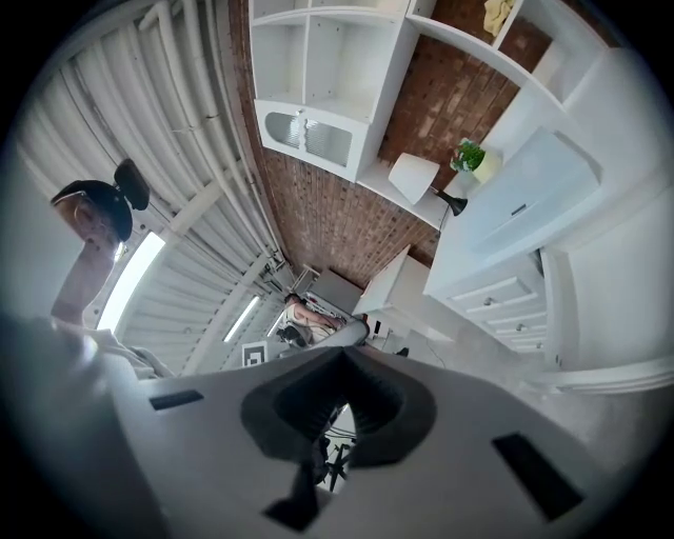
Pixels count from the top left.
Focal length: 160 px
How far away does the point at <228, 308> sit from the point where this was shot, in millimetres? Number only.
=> 2766
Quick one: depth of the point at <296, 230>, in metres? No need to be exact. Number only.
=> 2.33
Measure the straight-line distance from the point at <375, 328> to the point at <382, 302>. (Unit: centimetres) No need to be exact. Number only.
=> 94
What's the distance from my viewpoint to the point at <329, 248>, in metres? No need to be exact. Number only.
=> 2.30
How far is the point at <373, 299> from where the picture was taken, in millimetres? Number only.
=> 1519
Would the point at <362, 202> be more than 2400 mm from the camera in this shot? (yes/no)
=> No.
